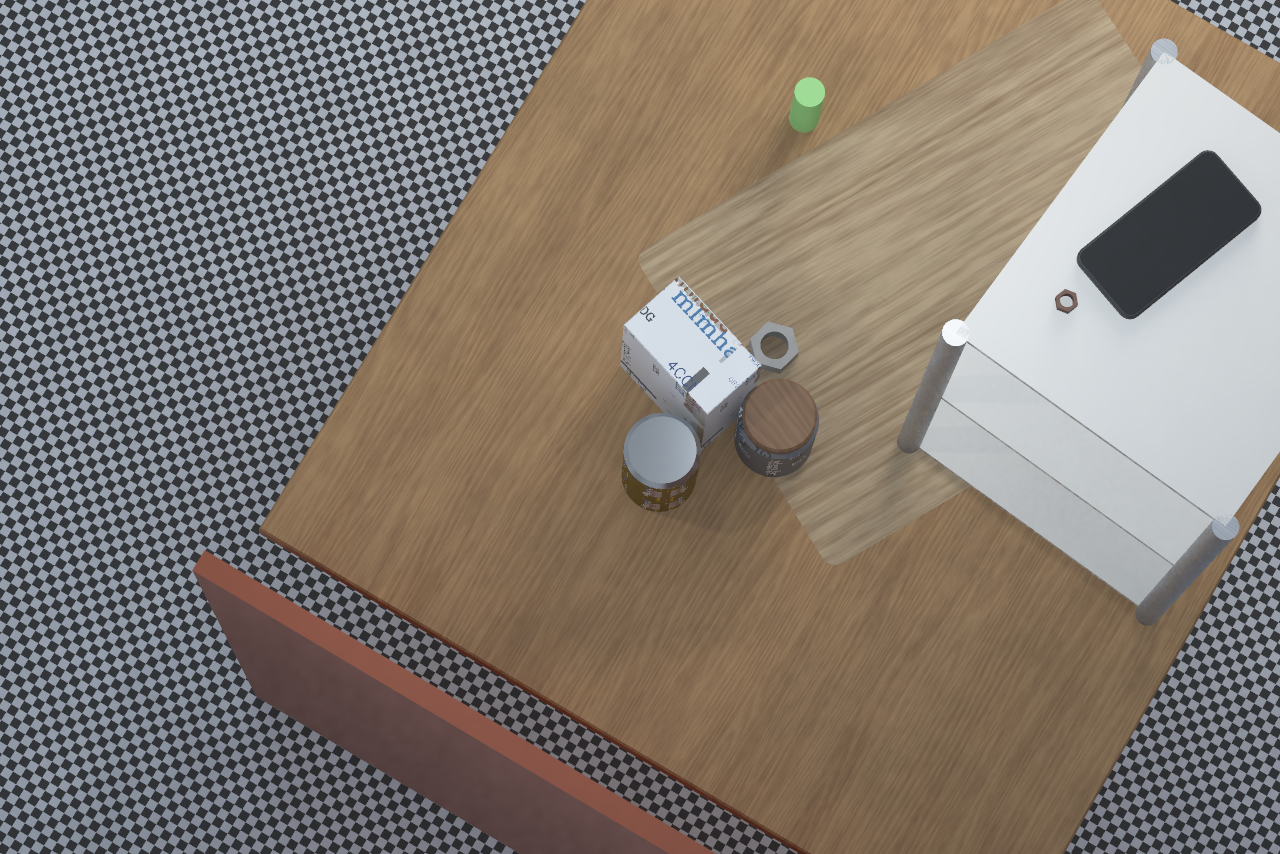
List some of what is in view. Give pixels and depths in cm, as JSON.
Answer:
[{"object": "box", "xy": [688, 361], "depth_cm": 368.7}, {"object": "phone", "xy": [1168, 234], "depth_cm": 341.7}]

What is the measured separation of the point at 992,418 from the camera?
11.884 feet

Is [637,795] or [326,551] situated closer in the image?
[326,551]

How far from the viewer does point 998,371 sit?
142.91 inches

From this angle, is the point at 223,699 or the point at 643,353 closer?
the point at 643,353

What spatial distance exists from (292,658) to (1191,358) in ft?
3.040

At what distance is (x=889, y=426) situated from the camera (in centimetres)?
385.3

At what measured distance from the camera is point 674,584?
12.542 ft

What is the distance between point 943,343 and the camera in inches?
134.53

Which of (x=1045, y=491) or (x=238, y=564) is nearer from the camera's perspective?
(x=1045, y=491)

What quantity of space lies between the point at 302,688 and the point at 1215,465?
42.27 inches

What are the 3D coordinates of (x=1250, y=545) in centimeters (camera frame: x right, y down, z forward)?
(63.2, 12.3, 453.4)

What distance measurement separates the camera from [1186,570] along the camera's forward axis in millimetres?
3542

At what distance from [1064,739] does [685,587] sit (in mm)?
355

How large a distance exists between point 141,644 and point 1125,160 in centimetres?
144.8

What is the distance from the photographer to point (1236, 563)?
453.0 cm

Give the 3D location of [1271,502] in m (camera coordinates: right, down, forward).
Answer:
(0.656, 0.078, 4.543)

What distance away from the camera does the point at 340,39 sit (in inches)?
181.79
